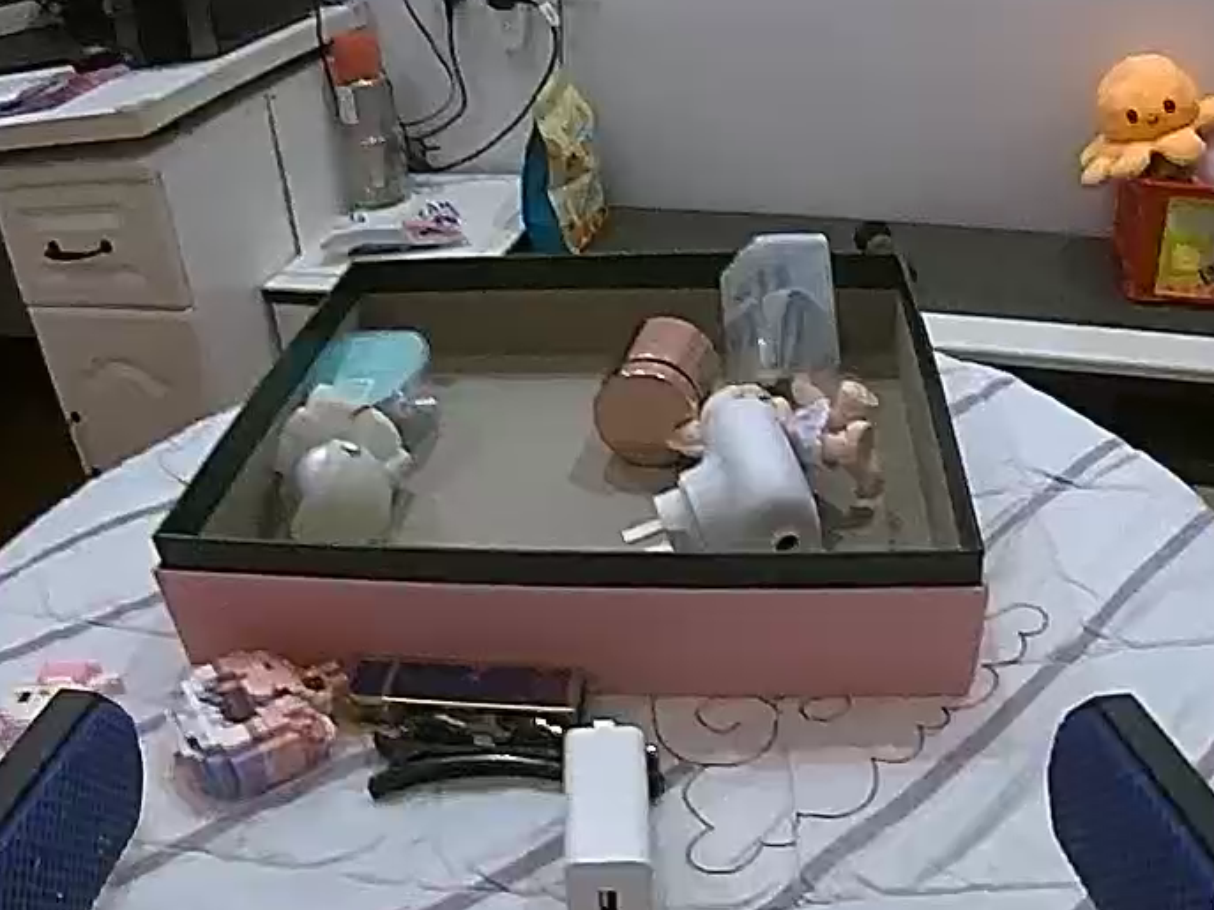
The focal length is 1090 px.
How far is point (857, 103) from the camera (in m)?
1.441
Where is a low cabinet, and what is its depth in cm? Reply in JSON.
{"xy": [1176, 336], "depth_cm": 115.4}
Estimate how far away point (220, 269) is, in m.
1.330
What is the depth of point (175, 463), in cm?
50.7
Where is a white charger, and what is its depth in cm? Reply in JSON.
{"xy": [610, 852], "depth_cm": 26.4}
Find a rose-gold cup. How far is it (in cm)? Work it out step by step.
Location: (658, 389)
Edge pixels: (624, 468), (684, 319)
Apparent size = √((684 - 624)² + (468 - 319)²) = 161 px
True size ≈ 7.3 cm
Distance = focal length · true size / apparent size = 1090 · 7.3 / 161 = 49.4 cm
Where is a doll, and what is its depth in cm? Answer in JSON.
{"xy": [831, 433], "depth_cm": 41.4}
